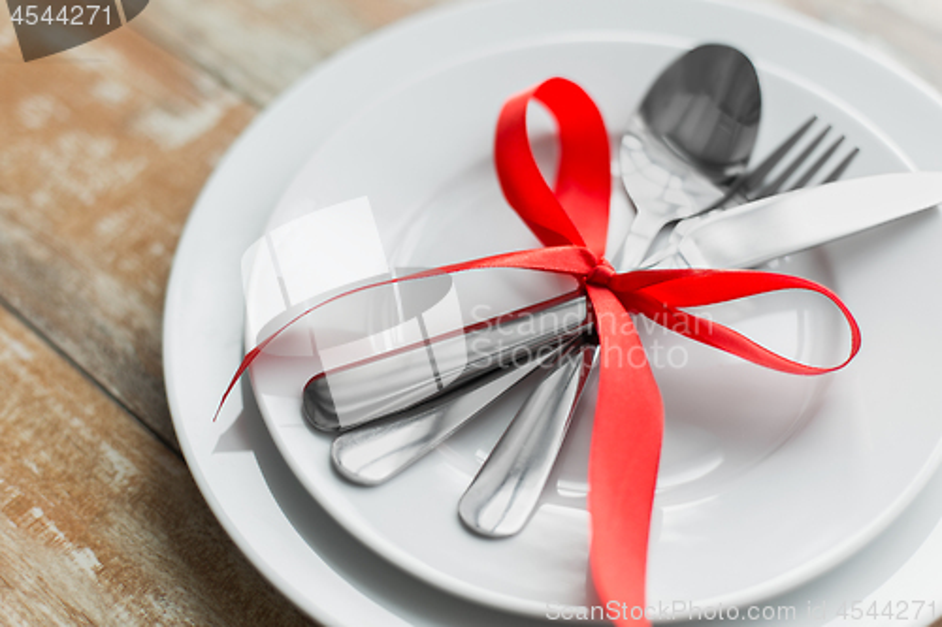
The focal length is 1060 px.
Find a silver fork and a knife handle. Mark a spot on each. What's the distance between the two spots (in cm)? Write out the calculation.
Silver fork: at (471, 398), depth ≈ 34.1 cm
Knife handle: at (436, 375), depth ≈ 34.1 cm
Offset in the image plane ≈ 1.4 cm
Depth offset = 34.1 − 34.1 = 0.0 cm
Straight-line distance = √(offset in the image plane² + depth offset²) = √(1.4² + 0.0²) = 1.4 cm
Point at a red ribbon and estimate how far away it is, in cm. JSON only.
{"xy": [611, 311], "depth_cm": 34.7}
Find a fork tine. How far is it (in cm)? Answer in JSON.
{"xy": [773, 160], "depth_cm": 39.4}
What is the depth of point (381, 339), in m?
0.351
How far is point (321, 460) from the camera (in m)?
0.325
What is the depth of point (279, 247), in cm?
36.1
